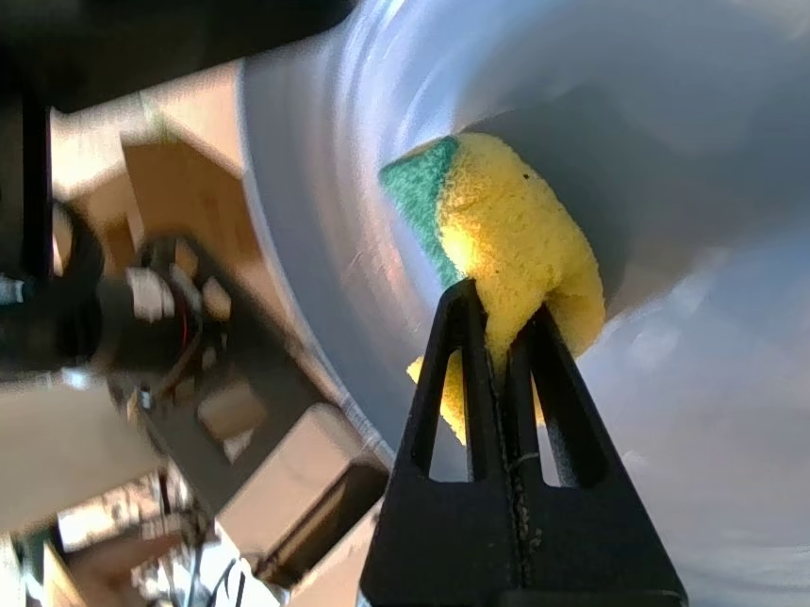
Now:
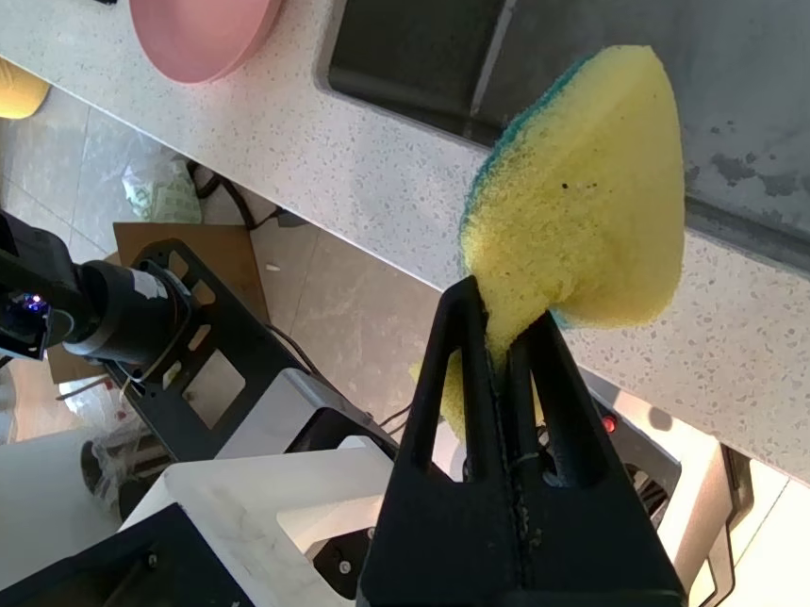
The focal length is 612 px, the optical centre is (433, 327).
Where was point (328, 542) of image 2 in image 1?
hidden
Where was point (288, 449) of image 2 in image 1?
[318, 500]
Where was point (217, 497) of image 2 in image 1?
out of view
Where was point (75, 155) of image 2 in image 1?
hidden
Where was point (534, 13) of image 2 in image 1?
out of view
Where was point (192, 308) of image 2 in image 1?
[204, 317]
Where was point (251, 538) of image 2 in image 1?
out of view
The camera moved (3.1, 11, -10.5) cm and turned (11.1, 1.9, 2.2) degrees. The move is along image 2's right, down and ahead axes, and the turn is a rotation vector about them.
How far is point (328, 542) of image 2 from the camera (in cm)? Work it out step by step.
Same point in image 1: hidden, so can't triangulate
Depth by eye ≈ 51.4 cm
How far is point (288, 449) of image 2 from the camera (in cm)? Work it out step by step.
Same point in image 1: (318, 500)
Lens distortion: small
With the camera's turn undone = (318, 500) rotated by (-11.1, -1.9, -2.2) degrees = (296, 644)
Parallax in y = 644 - 449 = 195 px
Pixels from centre = 644 - 327 = 317 px
Depth = (focal length × move down - pixels from centre × move ahead) / parallax = (612 × 11 - 317 × (-10.5)) / 195 = (6732 - (-3328.5)) / 195 = 10060.5 / 195 = 51.6 cm
